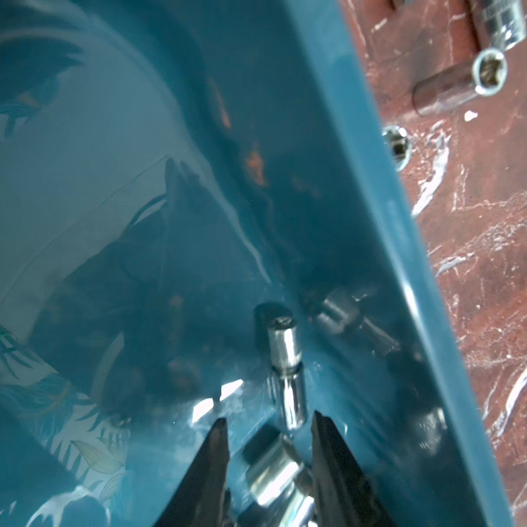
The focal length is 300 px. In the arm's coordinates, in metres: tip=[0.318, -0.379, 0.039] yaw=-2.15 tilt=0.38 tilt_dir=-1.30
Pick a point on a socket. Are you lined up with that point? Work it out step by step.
Socket: pixel (273, 470)
Going straight down, the gripper lands at: (261, 396)
Offset right in the image ≈ 0.003 m
Offset up in the image ≈ -0.022 m
Image right, in the arm's axes = (cos(yaw), sin(yaw)) = (cos(-2.15), sin(-2.15)) = (-0.547, -0.837)
Image up, in the arm's axes = (-sin(yaw), cos(yaw)) = (0.837, -0.547)
Move = offset right × image right + offset up × image up = 0.003 × (-0.547, -0.837) + (-0.022) × (0.837, -0.547) = (-0.020, 0.010) m
New position = tip + move = (0.318, -0.379) + (-0.020, 0.010) = (0.298, -0.369) m
Distance to move = √((-0.020)² + 0.010²) = 0.022 m
Lined up (within 0.02 m)? 0.022 ≥ 0.02, so no
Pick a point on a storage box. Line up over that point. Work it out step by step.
Storage box: pixel (352, 151)
Going straight down, the gripper lands at: (261, 396)
Offset right in the image ≈ -0.002 m
Offset up in the image ≈ 0.073 m
Image right, in the arm's axes = (cos(yaw), sin(yaw)) = (cos(-2.15), sin(-2.15)) = (-0.547, -0.837)
Image up, in the arm's axes = (-sin(yaw), cos(yaw)) = (0.837, -0.547)
Move = offset right × image right + offset up × image up = -0.002 × (-0.547, -0.837) + 0.073 × (0.837, -0.547) = (0.062, -0.038) m
New position = tip + move = (0.318, -0.379) + (0.062, -0.038) = (0.380, -0.417) m
Distance to move = √(0.062² + (-0.038)²) = 0.073 m
Lined up before moving (within 0.02 m)? 0.073 ≥ 0.02, so no
